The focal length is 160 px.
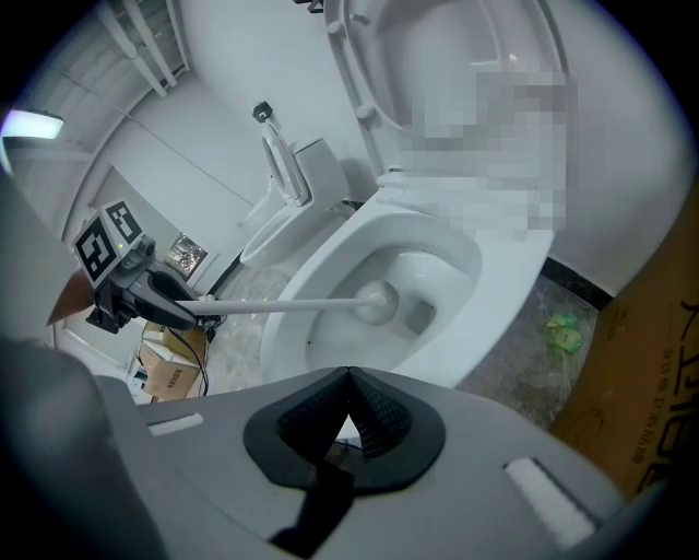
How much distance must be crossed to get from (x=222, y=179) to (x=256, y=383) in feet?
8.085

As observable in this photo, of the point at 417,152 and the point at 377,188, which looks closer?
the point at 417,152

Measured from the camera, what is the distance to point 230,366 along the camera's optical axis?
40.96 inches

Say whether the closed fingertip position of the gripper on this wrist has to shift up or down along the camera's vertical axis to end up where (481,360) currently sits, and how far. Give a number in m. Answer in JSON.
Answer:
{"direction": "down", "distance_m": 0.021}

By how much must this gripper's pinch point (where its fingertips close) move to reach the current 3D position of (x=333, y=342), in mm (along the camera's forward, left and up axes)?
(276, 29, -91)

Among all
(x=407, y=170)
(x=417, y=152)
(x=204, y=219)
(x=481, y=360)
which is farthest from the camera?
(x=204, y=219)

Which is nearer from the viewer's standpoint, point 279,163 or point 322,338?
point 322,338

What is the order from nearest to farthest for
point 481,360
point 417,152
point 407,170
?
point 481,360 → point 417,152 → point 407,170

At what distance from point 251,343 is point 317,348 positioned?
3.265 feet

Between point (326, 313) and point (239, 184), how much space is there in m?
2.515

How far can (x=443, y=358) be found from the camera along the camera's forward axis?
14.5 centimetres

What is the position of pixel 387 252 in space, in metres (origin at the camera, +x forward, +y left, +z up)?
(0.414, -0.099, 0.079)

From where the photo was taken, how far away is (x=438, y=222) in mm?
261

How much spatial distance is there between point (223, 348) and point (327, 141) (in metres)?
1.827

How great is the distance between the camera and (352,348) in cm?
38.7

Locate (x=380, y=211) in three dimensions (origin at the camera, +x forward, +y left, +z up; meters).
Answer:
(0.346, -0.070, 0.158)

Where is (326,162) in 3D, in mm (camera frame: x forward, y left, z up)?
(681, 108, 572)

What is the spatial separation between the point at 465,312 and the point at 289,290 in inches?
12.22

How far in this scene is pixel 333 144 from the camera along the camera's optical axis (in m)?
0.824

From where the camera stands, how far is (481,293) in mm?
158

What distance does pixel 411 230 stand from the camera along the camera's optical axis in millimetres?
330

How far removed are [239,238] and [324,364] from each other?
8.570 feet

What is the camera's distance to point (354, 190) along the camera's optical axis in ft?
3.538

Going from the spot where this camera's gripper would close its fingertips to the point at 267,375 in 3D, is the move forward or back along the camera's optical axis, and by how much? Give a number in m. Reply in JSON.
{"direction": "forward", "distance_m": 0.129}

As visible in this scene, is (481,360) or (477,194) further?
(477,194)

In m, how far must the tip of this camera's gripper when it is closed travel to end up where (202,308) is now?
0.215

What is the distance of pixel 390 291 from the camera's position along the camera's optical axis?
14.54 inches
